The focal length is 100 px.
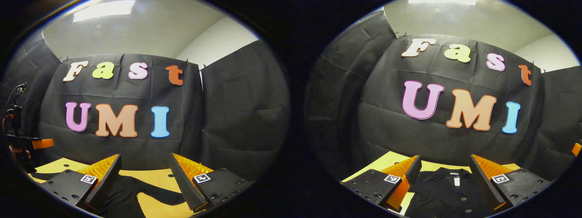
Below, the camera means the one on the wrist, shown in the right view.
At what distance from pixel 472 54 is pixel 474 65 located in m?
0.168

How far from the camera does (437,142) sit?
2.204 ft

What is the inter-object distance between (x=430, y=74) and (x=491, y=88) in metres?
0.516

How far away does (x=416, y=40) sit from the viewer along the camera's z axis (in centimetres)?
81.3

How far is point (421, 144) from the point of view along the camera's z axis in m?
0.680

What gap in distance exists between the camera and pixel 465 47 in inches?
29.07

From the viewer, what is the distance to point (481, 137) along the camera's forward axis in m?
0.639

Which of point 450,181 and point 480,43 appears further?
point 480,43

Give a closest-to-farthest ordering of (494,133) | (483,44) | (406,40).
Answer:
(494,133) → (483,44) → (406,40)

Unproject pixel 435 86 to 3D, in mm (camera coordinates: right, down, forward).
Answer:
(-12, -189, 704)

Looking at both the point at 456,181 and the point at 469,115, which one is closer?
the point at 456,181

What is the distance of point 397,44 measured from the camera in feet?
2.718

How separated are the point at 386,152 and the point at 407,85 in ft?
2.188

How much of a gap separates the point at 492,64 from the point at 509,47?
0.459 metres

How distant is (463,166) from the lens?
642 millimetres

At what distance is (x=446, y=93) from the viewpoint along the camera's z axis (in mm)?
699

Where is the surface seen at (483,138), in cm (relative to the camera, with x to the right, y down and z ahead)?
(35.5, 25.7, 63.4)

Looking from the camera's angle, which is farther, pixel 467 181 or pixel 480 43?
pixel 480 43

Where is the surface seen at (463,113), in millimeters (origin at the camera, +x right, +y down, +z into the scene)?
(189, 36, 667)

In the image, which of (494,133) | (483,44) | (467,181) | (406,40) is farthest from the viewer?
(406,40)

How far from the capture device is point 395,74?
762 millimetres

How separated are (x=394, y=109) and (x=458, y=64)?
681 millimetres

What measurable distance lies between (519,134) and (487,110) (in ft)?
1.425
